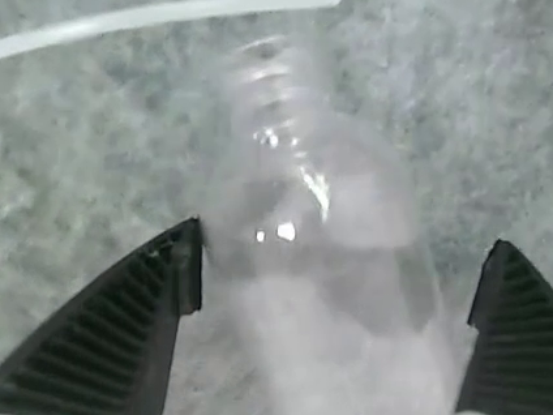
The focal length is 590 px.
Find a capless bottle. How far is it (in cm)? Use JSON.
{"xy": [320, 226], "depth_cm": 14.0}
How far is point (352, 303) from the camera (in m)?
0.147
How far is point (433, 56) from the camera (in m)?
0.129
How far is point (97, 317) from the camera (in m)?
0.100
